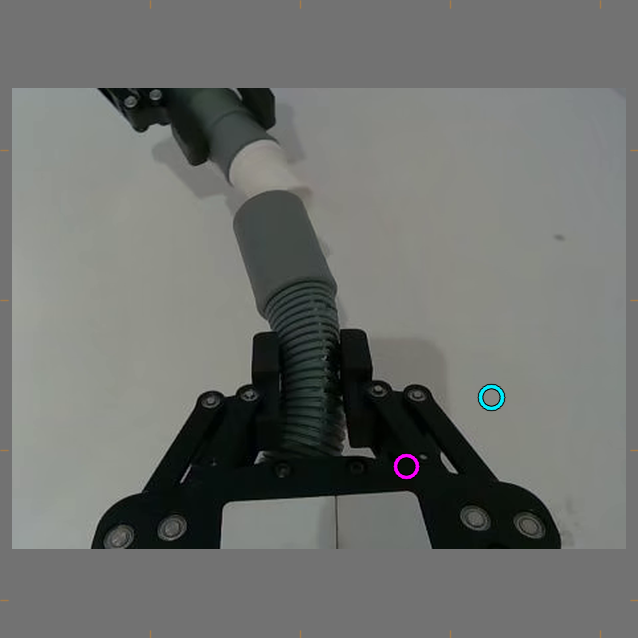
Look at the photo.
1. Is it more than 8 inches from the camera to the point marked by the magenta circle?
no
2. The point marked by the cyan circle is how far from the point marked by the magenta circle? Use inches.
5.5
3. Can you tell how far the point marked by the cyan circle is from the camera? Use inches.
9.7
